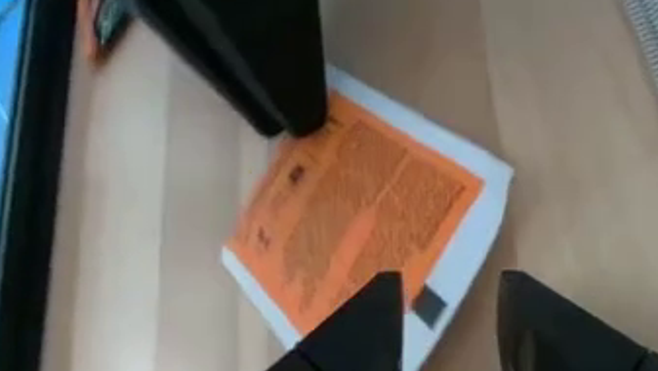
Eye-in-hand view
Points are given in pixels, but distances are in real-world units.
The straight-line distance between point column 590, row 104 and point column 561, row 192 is 17 mm.
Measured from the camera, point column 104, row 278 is 253 mm away.
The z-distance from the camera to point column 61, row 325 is 276 mm.
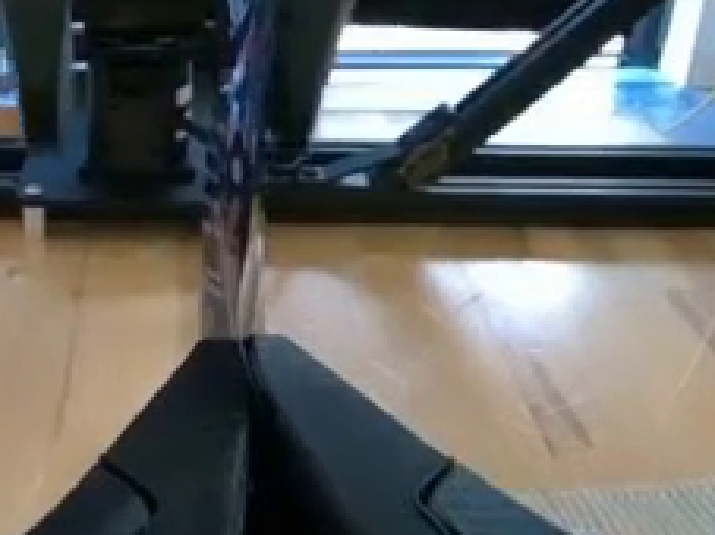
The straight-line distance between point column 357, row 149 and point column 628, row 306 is 172 mm.
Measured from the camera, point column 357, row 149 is 603 mm away.
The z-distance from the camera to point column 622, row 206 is 603 mm.
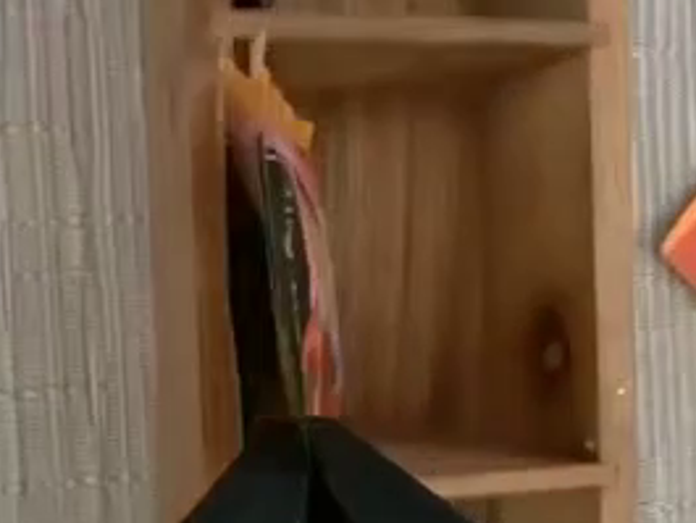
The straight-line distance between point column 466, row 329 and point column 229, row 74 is 82 mm.
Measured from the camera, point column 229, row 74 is 132 mm away.
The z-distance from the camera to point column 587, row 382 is 162 mm.
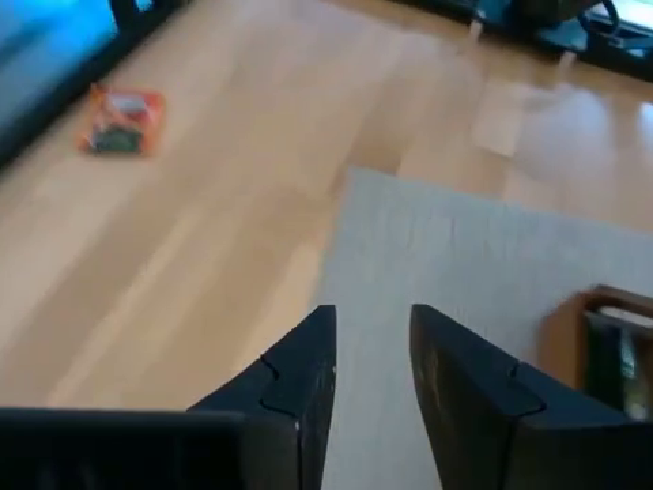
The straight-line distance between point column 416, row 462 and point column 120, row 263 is 247 mm.
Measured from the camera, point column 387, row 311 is 322 mm away.
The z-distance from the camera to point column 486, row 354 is 77 mm.
